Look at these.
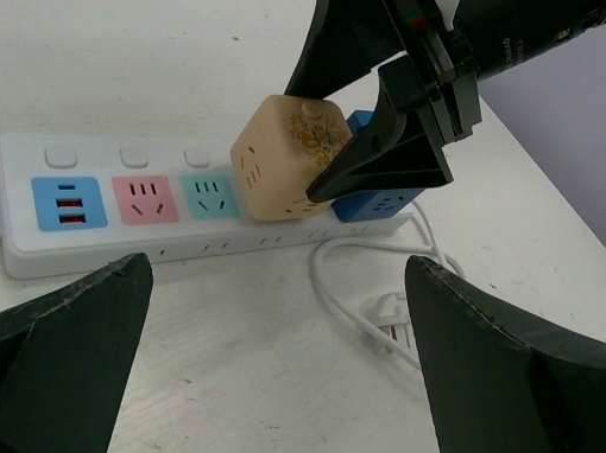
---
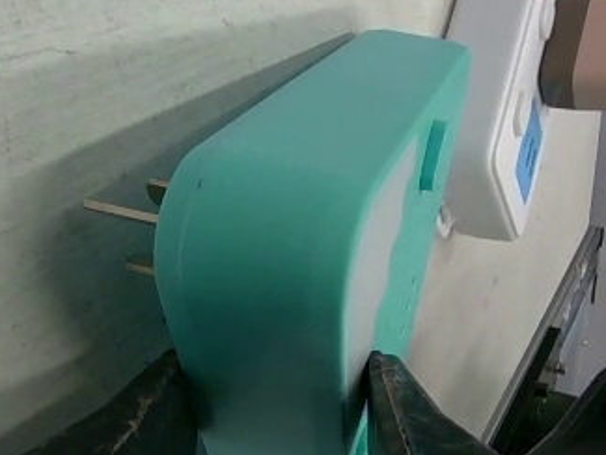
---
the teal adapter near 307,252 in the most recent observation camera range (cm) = 10.8
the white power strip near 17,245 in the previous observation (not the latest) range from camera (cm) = 22.3
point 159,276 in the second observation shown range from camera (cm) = 11.7
